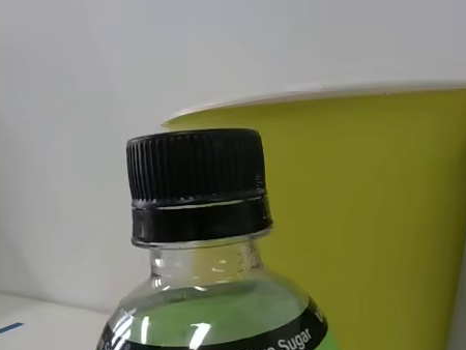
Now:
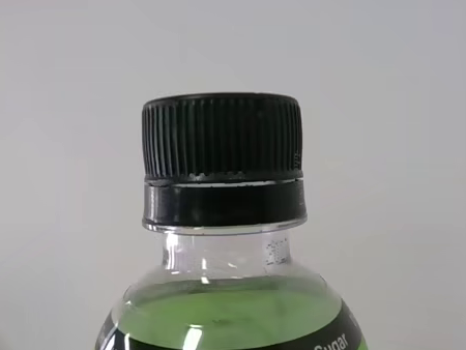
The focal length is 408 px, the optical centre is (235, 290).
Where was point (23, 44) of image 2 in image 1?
out of view
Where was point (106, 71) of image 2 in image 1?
out of view
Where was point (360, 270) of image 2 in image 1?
out of view
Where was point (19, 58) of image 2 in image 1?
out of view
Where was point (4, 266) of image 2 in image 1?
out of view
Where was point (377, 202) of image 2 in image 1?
out of view
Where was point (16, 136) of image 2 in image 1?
out of view
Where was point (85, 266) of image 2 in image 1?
out of view
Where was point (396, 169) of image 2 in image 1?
out of view
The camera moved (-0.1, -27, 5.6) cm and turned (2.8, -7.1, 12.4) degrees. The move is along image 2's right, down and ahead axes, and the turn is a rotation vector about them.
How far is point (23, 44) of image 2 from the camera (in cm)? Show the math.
Same point in image 1: out of view, so can't triangulate
Depth ≈ 32.6 cm
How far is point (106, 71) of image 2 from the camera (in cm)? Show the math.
Same point in image 1: out of view, so can't triangulate
Depth ≈ 28.5 cm
